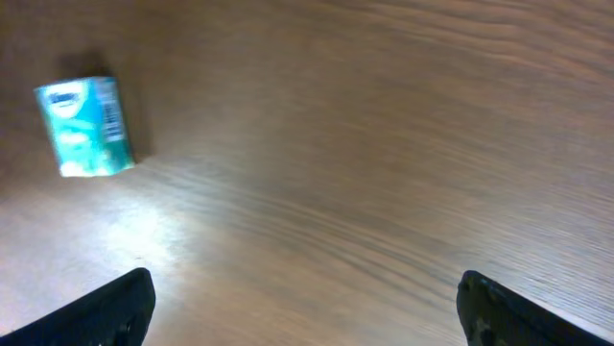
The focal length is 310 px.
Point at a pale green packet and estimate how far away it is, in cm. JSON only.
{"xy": [78, 101], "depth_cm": 23.3}
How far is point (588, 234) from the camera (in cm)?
18.2
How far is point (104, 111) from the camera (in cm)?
24.2
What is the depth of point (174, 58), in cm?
23.4
